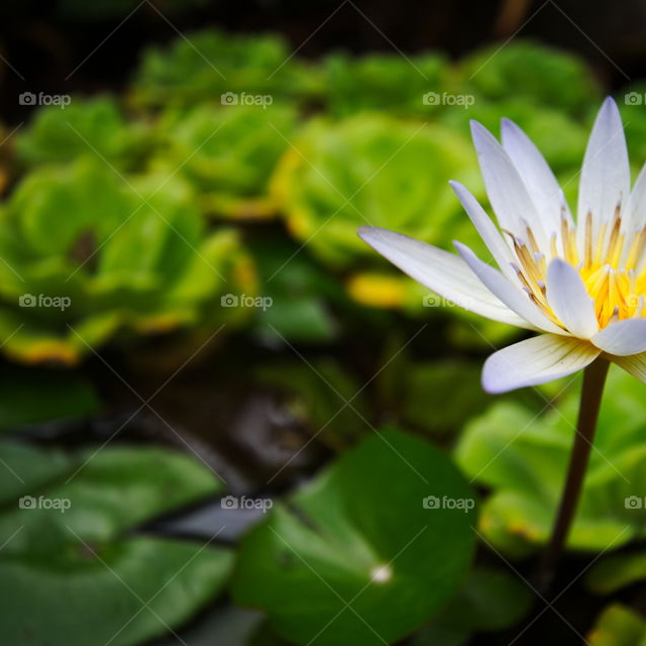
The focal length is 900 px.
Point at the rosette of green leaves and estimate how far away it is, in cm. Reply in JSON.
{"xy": [617, 483], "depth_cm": 22.1}
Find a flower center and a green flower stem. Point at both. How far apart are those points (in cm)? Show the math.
Flower center: pixel (611, 270), depth ≈ 18.5 cm
Green flower stem: pixel (573, 469), depth ≈ 19.5 cm
Difference in the image plane ≈ 4.3 cm
Depth difference = 19.5 - 18.5 = 1.0 cm
Straight-line distance = sqrt(difference in the image plane^2 + depth difference^2) = sqrt(4.3^2 + 1.0^2) = 4.4 cm
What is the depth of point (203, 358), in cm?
31.3
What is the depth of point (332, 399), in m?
0.299
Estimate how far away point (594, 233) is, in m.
0.200
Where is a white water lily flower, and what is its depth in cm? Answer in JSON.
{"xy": [622, 273], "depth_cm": 19.0}
